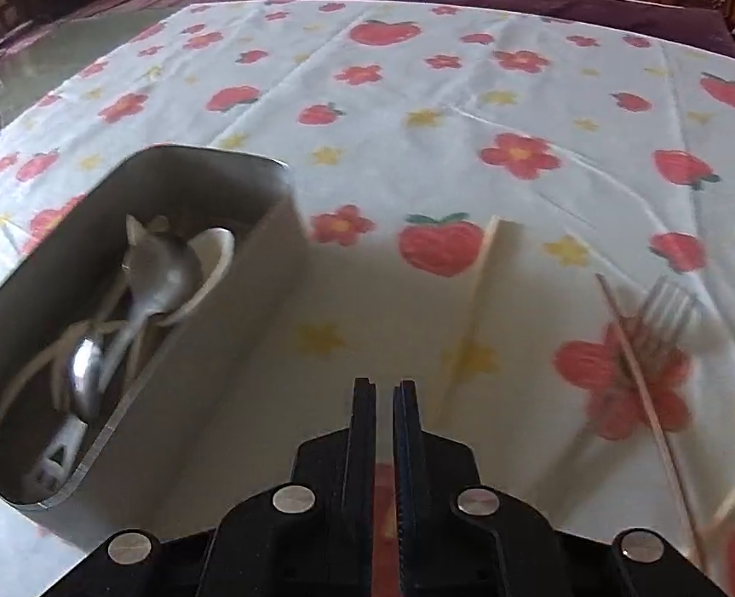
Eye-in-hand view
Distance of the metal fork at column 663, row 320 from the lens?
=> 23.7 cm
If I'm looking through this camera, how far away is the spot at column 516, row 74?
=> 43.0 cm
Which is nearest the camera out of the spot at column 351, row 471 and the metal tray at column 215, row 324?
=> The spot at column 351, row 471
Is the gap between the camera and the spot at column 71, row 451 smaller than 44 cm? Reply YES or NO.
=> YES
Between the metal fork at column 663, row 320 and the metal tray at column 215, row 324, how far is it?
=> 21.5 cm
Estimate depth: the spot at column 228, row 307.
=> 22.0 cm
